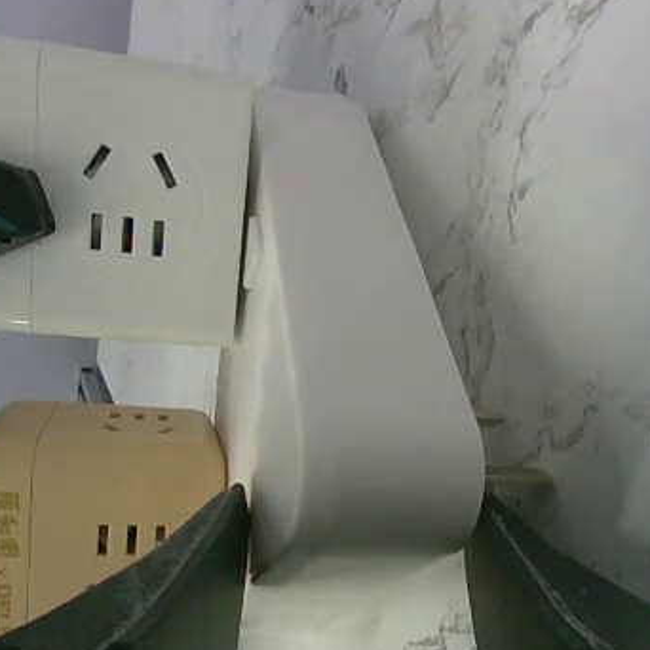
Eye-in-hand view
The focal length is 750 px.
Determine the axial distance between the fingertips and the white power strip @ column 343, row 325. Report lengths in millimetres. Digits only.
13
Tell me if the tool tip is pointed at the white power strip @ column 343, row 325 with no more than 20 mm of miss. Reply YES or NO.
NO.
